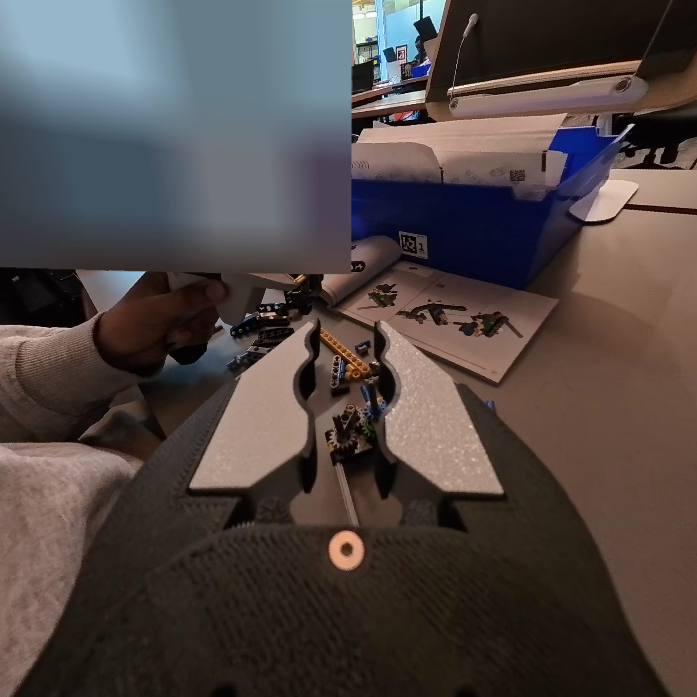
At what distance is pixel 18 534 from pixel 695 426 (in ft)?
1.164

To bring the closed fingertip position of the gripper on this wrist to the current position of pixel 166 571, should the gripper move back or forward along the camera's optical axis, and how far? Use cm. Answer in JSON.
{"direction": "back", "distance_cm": 10.6}

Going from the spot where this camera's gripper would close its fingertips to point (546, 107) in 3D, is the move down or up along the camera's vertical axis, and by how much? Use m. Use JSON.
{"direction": "up", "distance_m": 0.259}

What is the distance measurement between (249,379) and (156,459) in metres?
0.033

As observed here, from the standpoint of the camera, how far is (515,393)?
0.712 feet

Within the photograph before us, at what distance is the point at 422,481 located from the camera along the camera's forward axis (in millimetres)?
66

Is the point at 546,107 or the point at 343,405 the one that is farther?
the point at 546,107

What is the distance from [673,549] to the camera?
0.140 metres

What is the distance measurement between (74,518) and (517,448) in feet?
0.582

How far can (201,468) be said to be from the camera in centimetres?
6.7

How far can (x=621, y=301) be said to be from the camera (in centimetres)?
26.8

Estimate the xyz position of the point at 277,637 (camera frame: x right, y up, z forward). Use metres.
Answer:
(-0.010, -0.040, 0.041)

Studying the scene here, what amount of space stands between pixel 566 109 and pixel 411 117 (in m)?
4.049

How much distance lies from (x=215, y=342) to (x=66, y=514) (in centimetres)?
22.4

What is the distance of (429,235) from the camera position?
1.089ft

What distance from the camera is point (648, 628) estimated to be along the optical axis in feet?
0.405

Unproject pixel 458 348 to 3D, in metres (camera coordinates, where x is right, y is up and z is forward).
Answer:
(0.096, 0.000, 0.257)

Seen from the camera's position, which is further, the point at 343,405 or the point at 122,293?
the point at 122,293

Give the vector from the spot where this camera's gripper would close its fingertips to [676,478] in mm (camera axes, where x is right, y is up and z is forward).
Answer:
(180, -86, 8)

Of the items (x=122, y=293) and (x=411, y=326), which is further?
(x=122, y=293)

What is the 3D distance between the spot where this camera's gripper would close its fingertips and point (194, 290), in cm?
15.5

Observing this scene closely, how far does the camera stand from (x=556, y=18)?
0.316m

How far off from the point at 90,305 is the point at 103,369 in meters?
0.549

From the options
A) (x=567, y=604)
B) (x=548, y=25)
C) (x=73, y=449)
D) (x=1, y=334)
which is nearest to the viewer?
(x=567, y=604)

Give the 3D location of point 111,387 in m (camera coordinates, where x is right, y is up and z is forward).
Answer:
(-0.213, -0.035, 0.263)

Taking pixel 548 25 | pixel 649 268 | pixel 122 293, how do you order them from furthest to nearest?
1. pixel 122 293
2. pixel 548 25
3. pixel 649 268

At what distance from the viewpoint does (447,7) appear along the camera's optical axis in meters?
0.401
